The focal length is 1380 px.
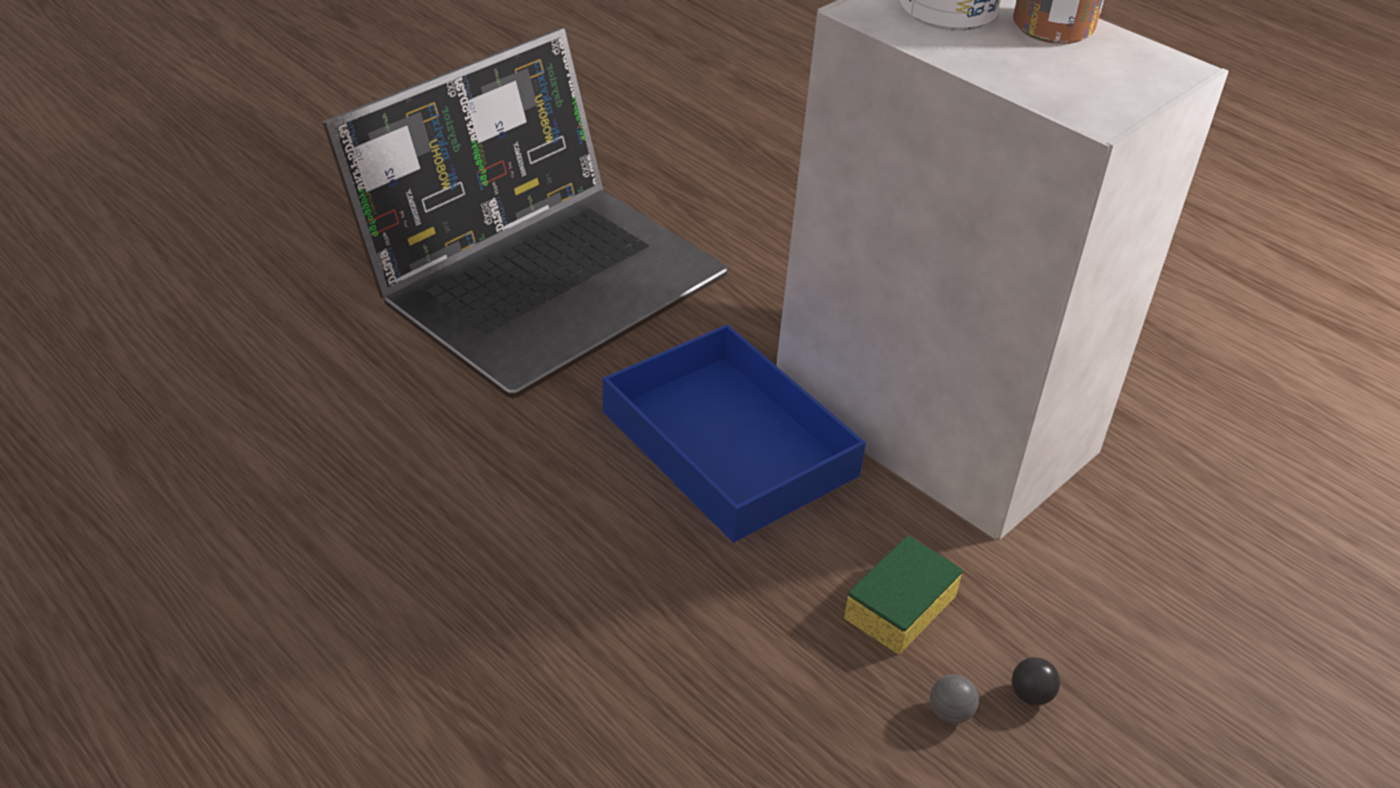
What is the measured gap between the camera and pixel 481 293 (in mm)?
1637

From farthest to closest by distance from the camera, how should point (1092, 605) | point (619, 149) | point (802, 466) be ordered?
point (619, 149) > point (802, 466) > point (1092, 605)

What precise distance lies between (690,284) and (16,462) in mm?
765

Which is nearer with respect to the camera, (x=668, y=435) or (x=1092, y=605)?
(x=1092, y=605)

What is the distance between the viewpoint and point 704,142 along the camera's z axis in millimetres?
1947

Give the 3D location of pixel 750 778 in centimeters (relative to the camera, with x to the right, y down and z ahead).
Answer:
(4.3, 32.8, 117.2)

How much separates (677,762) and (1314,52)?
172.9cm

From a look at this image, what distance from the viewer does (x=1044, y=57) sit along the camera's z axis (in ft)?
3.945

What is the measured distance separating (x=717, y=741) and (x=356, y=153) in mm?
791

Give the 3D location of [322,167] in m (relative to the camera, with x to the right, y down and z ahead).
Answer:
(-0.507, -0.304, 1.847)

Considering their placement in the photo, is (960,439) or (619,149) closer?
(960,439)

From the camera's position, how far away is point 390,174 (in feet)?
5.236

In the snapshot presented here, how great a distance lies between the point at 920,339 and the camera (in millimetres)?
1343

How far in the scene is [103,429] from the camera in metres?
1.449

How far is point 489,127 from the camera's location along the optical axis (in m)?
1.677

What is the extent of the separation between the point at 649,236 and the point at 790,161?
0.287 m

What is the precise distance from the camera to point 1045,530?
1410 millimetres
